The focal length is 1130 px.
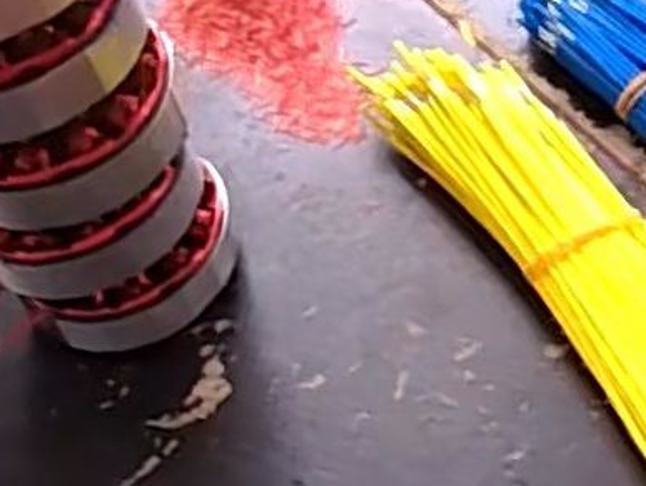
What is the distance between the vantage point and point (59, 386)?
1.498 feet

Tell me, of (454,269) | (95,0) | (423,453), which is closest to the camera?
(95,0)

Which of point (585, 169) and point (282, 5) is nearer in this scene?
point (585, 169)

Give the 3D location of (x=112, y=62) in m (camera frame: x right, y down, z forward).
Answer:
(-0.067, -0.058, 0.368)

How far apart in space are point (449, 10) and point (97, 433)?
0.831 ft

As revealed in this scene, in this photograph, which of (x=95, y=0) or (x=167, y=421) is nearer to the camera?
(x=95, y=0)

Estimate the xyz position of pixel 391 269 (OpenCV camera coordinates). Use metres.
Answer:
(0.028, 0.011, 0.467)

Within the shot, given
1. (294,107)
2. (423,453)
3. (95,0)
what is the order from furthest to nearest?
1. (294,107)
2. (423,453)
3. (95,0)

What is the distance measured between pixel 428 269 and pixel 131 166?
136 mm

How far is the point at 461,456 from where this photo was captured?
41.4 centimetres

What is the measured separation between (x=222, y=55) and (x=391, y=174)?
4.44 inches

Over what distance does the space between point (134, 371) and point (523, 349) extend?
0.500ft

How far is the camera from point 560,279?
421 mm

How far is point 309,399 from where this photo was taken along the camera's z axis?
439 millimetres

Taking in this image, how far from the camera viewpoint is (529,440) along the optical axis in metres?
0.413

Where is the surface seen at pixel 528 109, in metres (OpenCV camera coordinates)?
(0.087, -0.056, 0.473)

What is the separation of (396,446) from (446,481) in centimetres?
2.3

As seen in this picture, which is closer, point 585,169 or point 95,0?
point 95,0

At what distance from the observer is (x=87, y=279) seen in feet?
1.381

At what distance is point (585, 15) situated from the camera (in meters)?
0.492

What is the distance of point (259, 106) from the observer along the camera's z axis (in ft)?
1.739

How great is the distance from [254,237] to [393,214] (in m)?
0.060

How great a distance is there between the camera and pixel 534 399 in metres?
0.421
